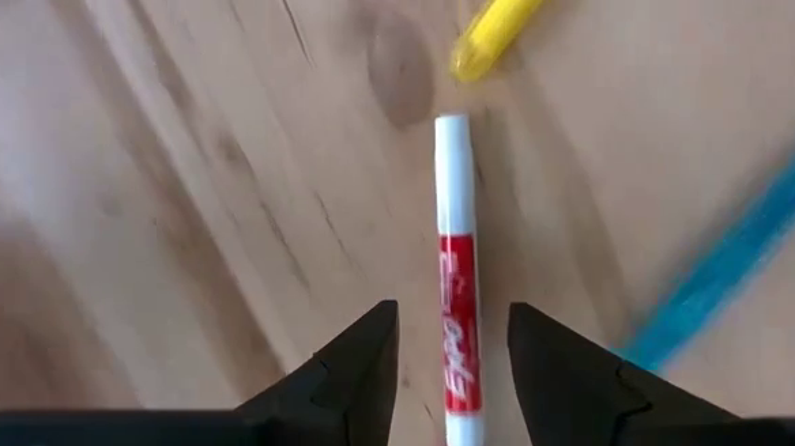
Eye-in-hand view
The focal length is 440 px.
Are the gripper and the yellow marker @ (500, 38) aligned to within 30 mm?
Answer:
No
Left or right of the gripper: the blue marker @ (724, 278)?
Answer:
I'm going with right.
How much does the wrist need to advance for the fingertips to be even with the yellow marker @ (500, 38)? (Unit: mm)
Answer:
About 22 mm along the axis.
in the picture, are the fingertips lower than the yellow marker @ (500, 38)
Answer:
Yes.
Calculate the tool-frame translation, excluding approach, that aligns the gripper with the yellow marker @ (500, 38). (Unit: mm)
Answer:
Shift 9 mm right and 67 mm up.
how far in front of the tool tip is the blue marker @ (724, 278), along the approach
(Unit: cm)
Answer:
Roughly 0.8 cm ahead of the tips.
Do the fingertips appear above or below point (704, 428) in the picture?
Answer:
The fingertips appear above point (704, 428) in the picture.
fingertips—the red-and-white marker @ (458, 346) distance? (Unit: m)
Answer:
About 0.008 m.
